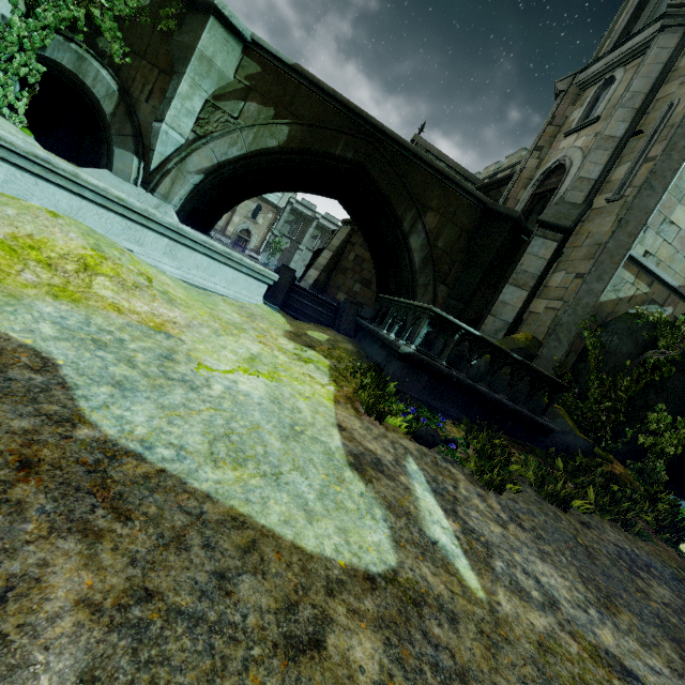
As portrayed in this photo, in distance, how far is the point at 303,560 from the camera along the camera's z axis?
2096 millimetres

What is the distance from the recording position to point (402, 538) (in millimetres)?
2895

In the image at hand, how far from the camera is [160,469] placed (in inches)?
85.7

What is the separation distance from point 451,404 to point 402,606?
17.2 ft

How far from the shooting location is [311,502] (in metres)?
2.68

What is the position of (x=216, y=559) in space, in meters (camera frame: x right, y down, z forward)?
(-0.66, 1.14, 1.80)

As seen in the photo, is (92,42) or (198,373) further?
(92,42)

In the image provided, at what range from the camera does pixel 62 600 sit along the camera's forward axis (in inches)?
50.6

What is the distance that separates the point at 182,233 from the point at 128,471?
5523 millimetres

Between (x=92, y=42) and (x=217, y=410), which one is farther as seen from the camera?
(x=92, y=42)

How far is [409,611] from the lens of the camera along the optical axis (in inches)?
86.5

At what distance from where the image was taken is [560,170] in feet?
41.4

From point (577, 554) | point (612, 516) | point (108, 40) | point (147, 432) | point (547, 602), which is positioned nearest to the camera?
point (147, 432)

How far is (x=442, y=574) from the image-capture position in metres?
2.74

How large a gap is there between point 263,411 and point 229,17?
31.9 feet

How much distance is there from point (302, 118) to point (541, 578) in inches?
417

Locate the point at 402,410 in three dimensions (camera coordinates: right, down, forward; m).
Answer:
(1.00, 1.13, 5.68)

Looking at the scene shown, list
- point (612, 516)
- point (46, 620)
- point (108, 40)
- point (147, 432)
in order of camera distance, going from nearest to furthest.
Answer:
point (46, 620), point (147, 432), point (612, 516), point (108, 40)

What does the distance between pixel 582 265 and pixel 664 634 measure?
9134mm

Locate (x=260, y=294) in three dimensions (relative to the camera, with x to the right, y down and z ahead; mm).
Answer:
(-2094, -1218, 8758)

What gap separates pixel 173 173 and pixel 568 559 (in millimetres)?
10923

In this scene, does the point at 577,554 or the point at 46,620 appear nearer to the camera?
the point at 46,620

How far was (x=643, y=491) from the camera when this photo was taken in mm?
7270
